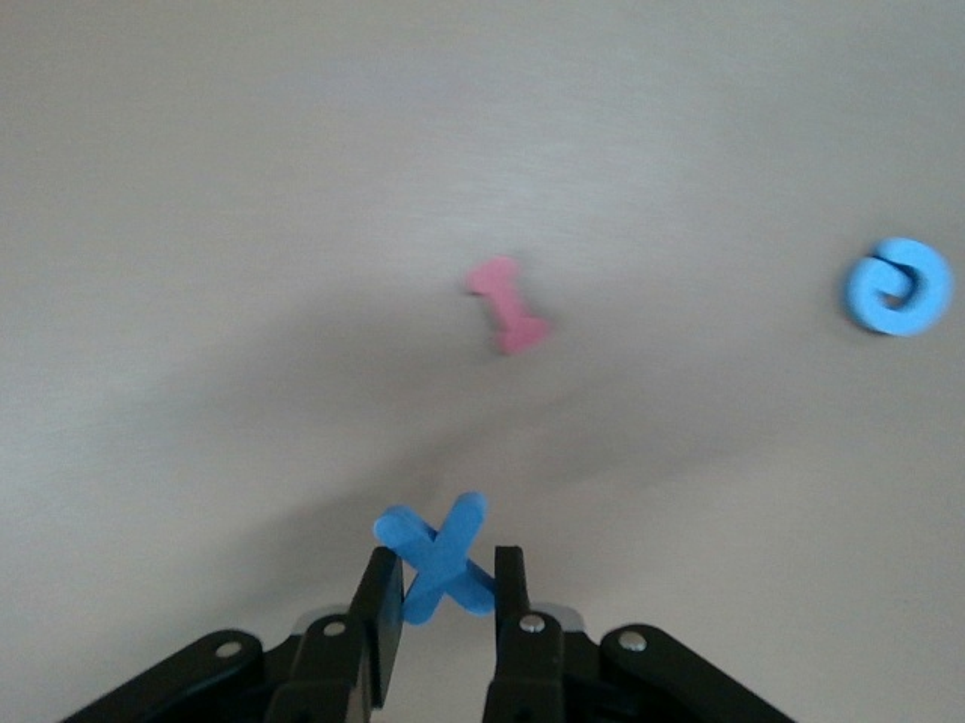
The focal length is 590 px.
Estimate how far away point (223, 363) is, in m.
0.199
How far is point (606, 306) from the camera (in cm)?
19.8
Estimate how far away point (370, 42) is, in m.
0.185
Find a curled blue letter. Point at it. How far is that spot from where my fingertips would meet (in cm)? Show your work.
Where the fingertips would meet: pixel (447, 576), depth ~ 16.4 cm
Curled blue letter: pixel (900, 288), depth ~ 19.3 cm
Ahead = object depth - fingertip depth = 19.3 - 16.4 = 2.9 cm
Right of the fingertips ~ 14.9 cm
Down from the fingertips ~ -8.5 cm
Total distance = sqrt(ahead**2 + right**2 + down**2) = sqrt(2.9**2 + 14.9**2 + (-8.5)**2) = 17.4 cm
